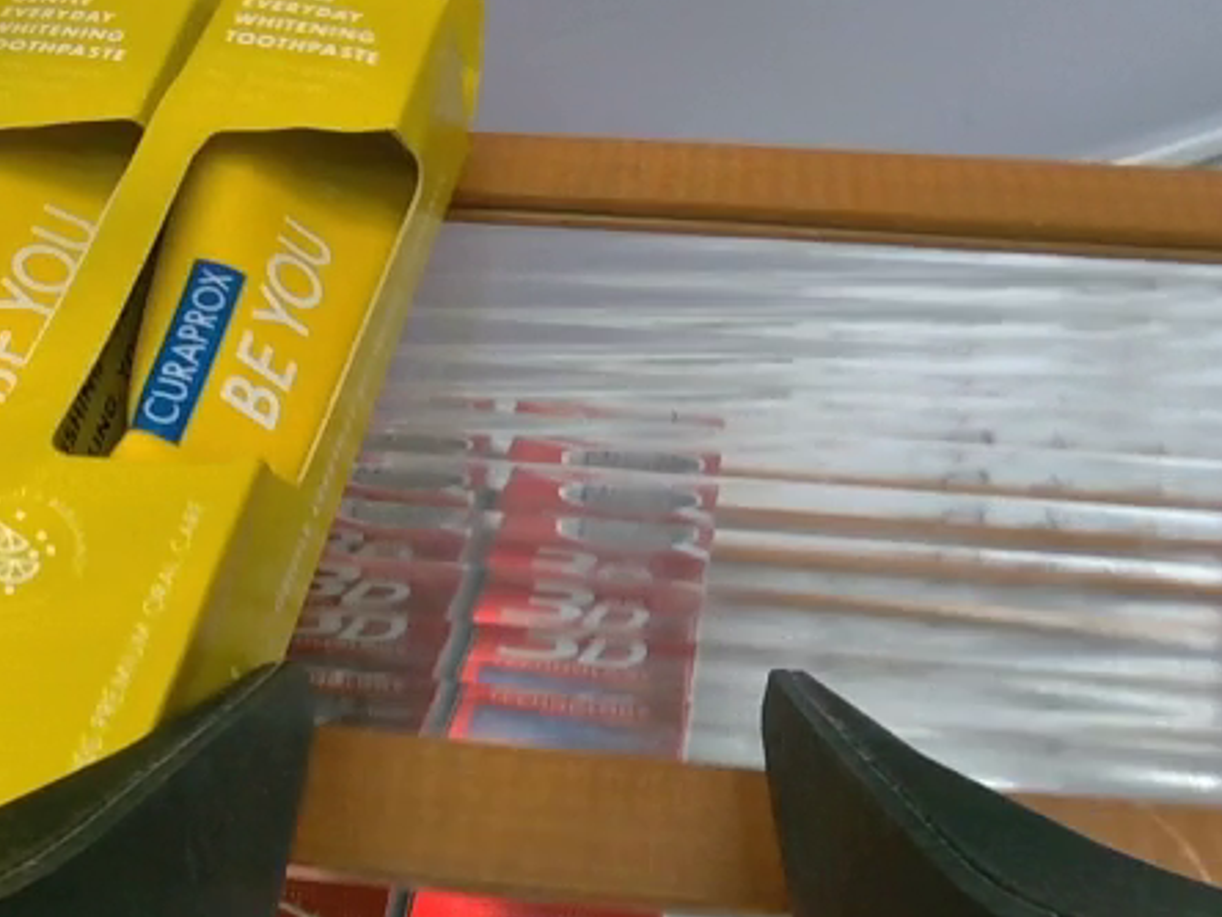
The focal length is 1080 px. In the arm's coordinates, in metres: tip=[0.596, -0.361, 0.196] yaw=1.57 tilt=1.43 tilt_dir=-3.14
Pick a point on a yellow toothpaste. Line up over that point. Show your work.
Yellow toothpaste: at (282, 227)
Where the gripper would land: (550, 890)
Offset right in the picture ≈ -0.037 m
Offset up in the picture ≈ 0.067 m
Picture right, in the arm's axes = (cos(yaw), sin(yaw)) = (cos(1.57), sin(1.57)) = (0.001, 1.000)
Picture up, in the arm's axes = (-sin(yaw), cos(yaw)) = (-1.000, 0.001)
Move = offset right * picture right + offset up * picture up = -0.037 * (0.001, 1.000) + 0.067 * (-1.000, 0.001) = (-0.067, -0.037) m
Goal = tip + move = (0.596, -0.361) + (-0.067, -0.037) = (0.529, -0.398) m
Length of the move = sqrt((-0.067)^2 + (-0.037)^2) = 0.077 m
Lined up to begin with (within 0.02 m)? 0.077 >= 0.02, so no
